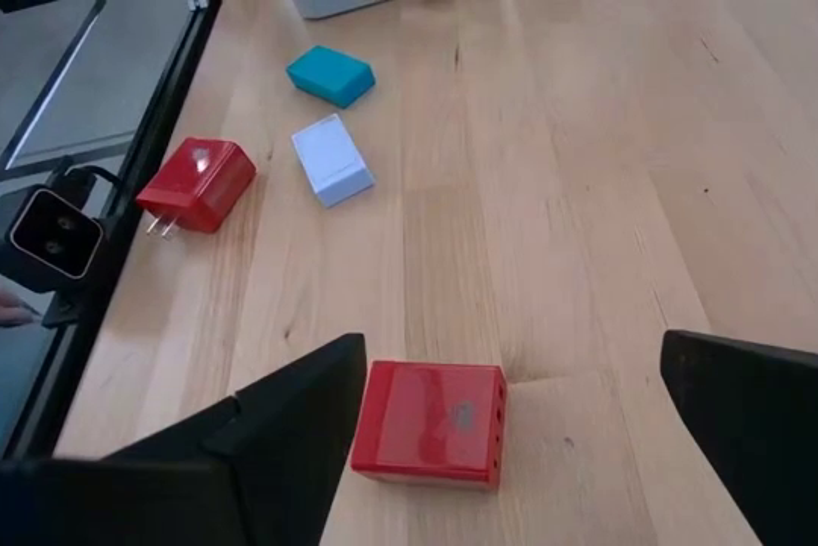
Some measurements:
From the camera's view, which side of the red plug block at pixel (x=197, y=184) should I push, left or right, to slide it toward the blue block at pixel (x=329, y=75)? Left
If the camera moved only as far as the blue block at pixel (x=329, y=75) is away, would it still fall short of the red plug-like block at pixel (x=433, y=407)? No
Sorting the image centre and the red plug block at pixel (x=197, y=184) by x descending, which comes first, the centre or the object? The centre
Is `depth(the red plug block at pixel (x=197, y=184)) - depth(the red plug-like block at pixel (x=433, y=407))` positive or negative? Positive
